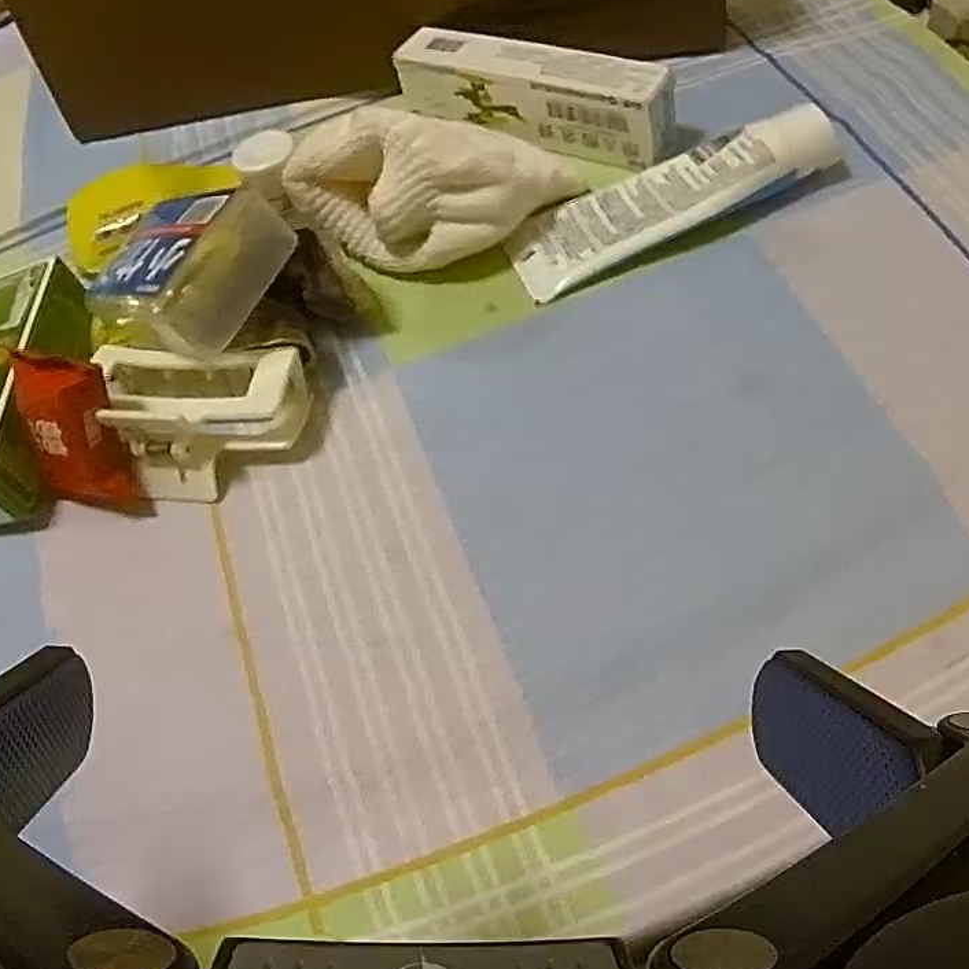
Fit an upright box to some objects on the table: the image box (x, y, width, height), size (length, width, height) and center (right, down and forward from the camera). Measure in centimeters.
white toothpaste tube: [508, 104, 332, 201]; [13.7, 3.2, 2.5]; [7.6, -11.2, 38.5] cm

